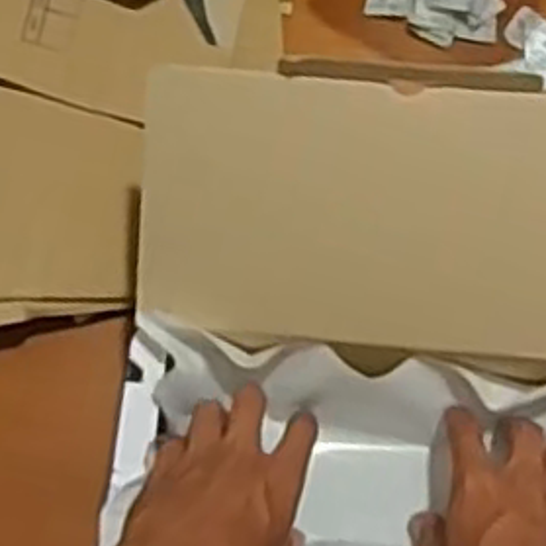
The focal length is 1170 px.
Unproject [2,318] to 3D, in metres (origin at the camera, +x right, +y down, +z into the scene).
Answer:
(-0.165, 0.027, 0.727)

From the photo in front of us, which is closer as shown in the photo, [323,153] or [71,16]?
[323,153]

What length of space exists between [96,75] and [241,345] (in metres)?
0.207

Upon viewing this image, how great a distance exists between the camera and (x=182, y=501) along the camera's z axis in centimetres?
55.8

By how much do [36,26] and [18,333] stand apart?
19.5cm

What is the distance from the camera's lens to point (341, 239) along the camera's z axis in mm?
659

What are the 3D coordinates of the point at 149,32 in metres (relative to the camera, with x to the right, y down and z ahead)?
(-0.081, -0.158, 0.766)

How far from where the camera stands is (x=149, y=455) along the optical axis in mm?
631

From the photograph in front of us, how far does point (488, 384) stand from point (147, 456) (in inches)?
7.67

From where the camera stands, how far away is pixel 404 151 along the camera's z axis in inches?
25.05

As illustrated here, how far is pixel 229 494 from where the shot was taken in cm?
56.8

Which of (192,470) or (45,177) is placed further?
(45,177)

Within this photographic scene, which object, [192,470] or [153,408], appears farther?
[153,408]

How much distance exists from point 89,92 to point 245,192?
0.541 ft

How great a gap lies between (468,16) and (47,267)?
329mm

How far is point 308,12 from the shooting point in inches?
32.05

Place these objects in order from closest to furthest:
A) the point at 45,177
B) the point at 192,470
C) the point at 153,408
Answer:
the point at 192,470 < the point at 153,408 < the point at 45,177

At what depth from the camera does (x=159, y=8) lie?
2.537ft

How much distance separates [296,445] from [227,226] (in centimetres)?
12.4

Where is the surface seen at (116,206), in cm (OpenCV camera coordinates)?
(-9.7, -4.1, 72.6)

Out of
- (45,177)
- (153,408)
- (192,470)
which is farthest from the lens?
(45,177)

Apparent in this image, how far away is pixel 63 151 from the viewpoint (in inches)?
28.88

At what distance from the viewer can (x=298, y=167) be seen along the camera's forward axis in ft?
2.094
